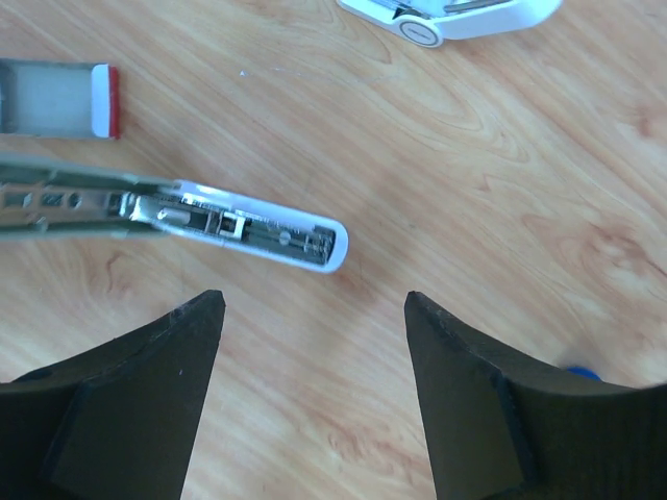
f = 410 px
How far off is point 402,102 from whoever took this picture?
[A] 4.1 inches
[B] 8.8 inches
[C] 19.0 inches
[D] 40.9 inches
[B] 8.8 inches
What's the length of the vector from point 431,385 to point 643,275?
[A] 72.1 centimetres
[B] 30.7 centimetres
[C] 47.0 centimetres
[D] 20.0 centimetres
[D] 20.0 centimetres
